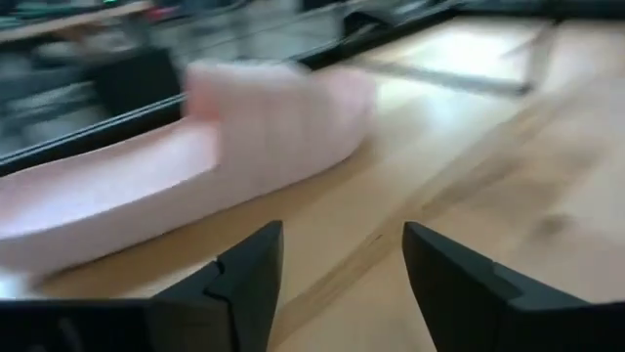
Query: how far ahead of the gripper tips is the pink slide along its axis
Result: 2.8 inches forward.
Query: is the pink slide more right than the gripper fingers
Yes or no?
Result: No.
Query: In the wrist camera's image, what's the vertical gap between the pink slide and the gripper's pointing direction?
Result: Should be 1.0 inches up.
